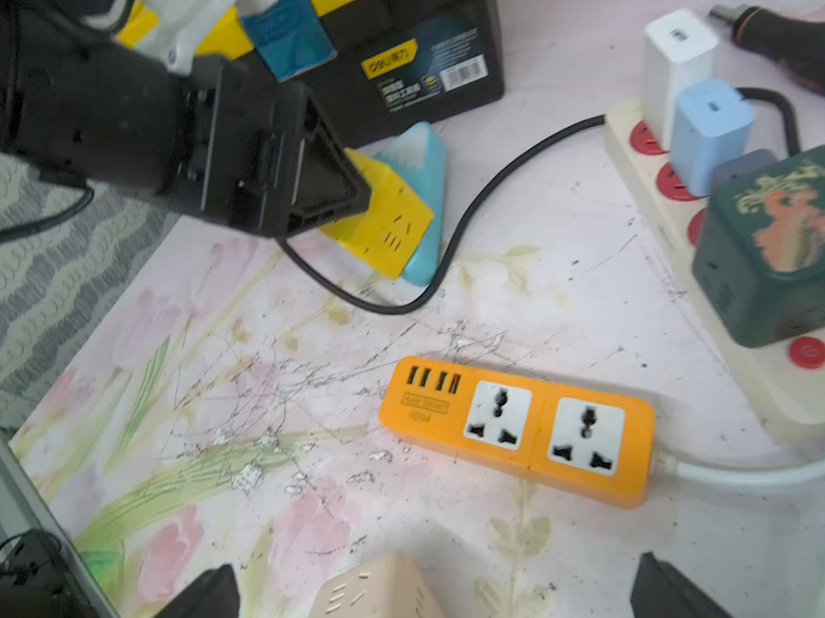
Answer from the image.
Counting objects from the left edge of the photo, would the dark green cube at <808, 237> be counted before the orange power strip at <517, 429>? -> no
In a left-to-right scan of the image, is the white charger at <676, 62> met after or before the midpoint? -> after
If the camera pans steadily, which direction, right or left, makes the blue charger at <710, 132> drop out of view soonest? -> left
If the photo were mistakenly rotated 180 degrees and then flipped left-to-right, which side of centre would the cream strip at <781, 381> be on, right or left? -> right
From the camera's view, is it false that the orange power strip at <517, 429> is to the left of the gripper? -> yes
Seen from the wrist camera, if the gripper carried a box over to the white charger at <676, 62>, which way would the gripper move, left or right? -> right
